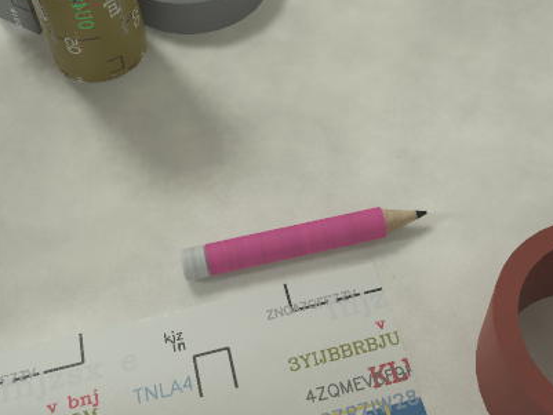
Compared with the surface at x=337, y=306, is the surface at x=182, y=58 closer to the camera? (yes/no)
no
Which is further into the scene, the surface at x=491, y=345 or the marker at pixel x=293, y=241?
the marker at pixel x=293, y=241
distance camera the surface at x=479, y=62
I need it in cm.
45.4 centimeters
